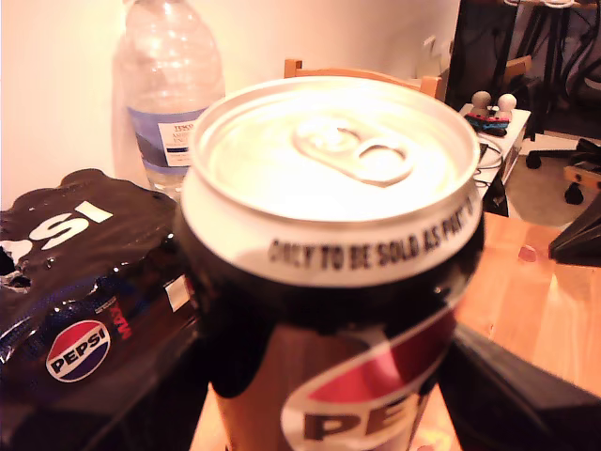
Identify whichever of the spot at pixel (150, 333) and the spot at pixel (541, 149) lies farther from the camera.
spot at pixel (541, 149)
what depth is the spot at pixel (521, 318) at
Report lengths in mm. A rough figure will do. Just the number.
504
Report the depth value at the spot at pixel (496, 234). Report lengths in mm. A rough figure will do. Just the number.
642
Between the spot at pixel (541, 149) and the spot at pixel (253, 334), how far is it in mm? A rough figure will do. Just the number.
2712
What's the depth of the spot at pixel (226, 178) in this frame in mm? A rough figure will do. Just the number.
73
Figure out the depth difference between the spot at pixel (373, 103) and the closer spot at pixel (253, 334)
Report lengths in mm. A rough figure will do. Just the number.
21
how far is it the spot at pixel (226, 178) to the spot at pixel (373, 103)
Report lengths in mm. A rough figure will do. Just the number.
40
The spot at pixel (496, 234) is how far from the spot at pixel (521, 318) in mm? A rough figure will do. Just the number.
172
